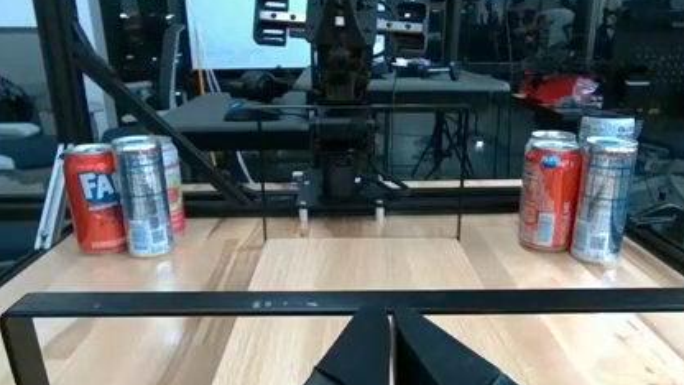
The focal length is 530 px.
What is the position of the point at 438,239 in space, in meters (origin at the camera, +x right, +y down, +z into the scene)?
(0.121, 0.060, 0.665)

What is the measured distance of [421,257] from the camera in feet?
2.02

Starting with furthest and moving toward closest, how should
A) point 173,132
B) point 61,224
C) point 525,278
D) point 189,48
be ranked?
point 189,48 → point 173,132 → point 61,224 → point 525,278

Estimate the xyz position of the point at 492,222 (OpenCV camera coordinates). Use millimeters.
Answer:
(208, 43, 729)

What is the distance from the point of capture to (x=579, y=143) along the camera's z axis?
0.61 metres

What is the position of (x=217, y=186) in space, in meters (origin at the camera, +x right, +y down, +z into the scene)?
(-0.175, -0.007, 0.761)

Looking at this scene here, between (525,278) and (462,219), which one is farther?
(462,219)

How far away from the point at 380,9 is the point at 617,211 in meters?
0.34

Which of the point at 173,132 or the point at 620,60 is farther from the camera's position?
the point at 620,60

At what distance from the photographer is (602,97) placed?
2.42 m

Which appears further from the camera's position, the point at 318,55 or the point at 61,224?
the point at 61,224

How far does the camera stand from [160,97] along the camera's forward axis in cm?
309.0

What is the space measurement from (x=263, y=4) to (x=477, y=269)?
1.227 ft

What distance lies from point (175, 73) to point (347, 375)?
324.3 cm

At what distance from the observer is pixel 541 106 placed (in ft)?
8.49

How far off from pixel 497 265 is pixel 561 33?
333.4 cm

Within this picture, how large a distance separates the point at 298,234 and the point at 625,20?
81.58 inches

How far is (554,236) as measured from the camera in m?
0.61

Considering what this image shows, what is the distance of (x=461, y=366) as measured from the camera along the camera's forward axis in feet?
0.24

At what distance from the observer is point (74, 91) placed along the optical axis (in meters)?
0.72

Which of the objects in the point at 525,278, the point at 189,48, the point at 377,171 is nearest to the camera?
the point at 525,278

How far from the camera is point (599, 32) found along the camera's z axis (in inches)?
133.41

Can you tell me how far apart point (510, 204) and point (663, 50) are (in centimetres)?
191.8
